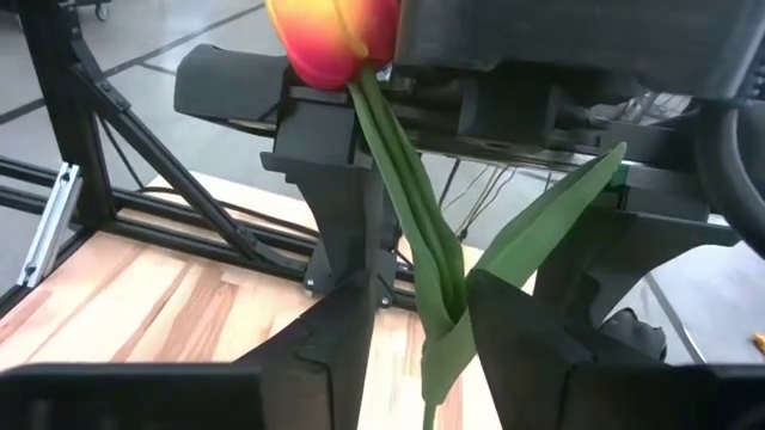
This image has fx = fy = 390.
What would it take, sideways and vertically, for the arm to point at the red-yellow tulip located at column 336, row 37? Reply in plain English.
=> About 22 millimeters to the left and 63 millimeters up.
How far past the fingertips, in the pointing direction, is the red-yellow tulip located at column 336, row 37? Reply in plain English.
=> Looks like 6 millimeters.
